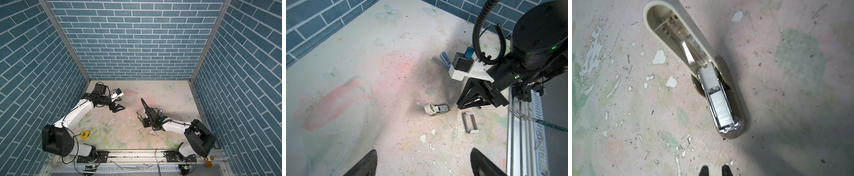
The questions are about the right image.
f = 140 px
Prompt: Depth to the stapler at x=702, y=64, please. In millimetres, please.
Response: Roughly 117 mm

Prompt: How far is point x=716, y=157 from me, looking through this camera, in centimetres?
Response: Roughly 12.9 cm

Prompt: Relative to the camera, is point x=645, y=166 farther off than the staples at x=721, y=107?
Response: Yep

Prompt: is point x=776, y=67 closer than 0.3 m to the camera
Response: Yep

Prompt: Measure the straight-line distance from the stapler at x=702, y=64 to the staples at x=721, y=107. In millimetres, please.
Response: Roughly 37 mm

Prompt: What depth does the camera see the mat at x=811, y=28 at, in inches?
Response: Roughly 4.2 in

